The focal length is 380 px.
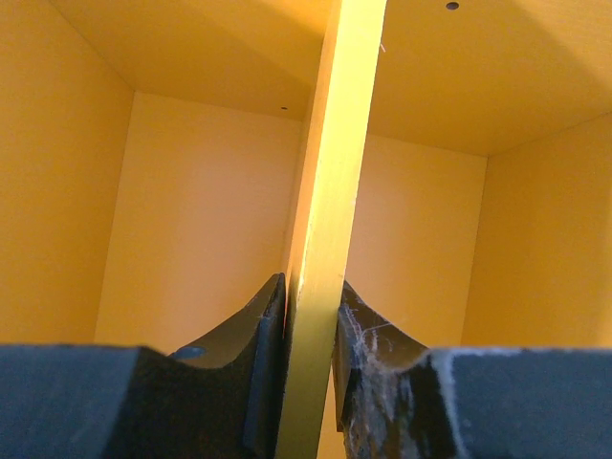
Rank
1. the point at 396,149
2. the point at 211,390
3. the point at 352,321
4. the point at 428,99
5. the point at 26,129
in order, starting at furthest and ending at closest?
the point at 396,149 → the point at 428,99 → the point at 26,129 → the point at 352,321 → the point at 211,390

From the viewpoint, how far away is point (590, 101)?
0.684ft

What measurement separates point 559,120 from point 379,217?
0.143m

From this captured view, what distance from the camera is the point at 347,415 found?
3.22 inches

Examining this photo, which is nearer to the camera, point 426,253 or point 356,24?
point 356,24

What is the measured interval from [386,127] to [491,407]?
0.285 metres

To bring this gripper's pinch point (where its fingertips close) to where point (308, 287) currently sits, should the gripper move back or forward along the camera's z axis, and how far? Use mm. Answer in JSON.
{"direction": "back", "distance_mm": 39}

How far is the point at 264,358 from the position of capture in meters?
0.087

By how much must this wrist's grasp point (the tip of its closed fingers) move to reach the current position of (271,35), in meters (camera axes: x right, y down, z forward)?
(-0.019, -0.119, 0.039)

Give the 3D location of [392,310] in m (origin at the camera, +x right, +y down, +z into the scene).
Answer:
(0.071, 0.065, 0.318)

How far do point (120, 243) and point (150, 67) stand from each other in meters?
0.133

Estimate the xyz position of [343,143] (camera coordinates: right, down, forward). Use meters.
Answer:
(0.010, -0.027, 0.111)

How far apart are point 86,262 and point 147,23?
0.539 ft

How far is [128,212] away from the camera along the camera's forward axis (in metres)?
0.291

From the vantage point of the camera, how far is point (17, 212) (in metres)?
0.191

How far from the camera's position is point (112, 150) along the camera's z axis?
273 millimetres

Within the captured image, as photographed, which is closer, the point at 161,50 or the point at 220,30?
the point at 220,30

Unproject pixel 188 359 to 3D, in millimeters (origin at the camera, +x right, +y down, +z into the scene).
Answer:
(-22, 23, 70)

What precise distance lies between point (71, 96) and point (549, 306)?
0.325 meters

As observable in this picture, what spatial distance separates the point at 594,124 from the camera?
0.227 m

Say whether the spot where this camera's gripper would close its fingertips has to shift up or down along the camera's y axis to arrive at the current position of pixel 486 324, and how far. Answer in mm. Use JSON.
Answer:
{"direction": "down", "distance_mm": 55}

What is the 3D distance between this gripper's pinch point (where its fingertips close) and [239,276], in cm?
16.1

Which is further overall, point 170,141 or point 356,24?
point 170,141

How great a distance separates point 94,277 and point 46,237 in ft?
0.218

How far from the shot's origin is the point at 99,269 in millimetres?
282

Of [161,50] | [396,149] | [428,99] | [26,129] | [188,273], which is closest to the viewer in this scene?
[26,129]

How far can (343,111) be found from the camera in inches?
4.38
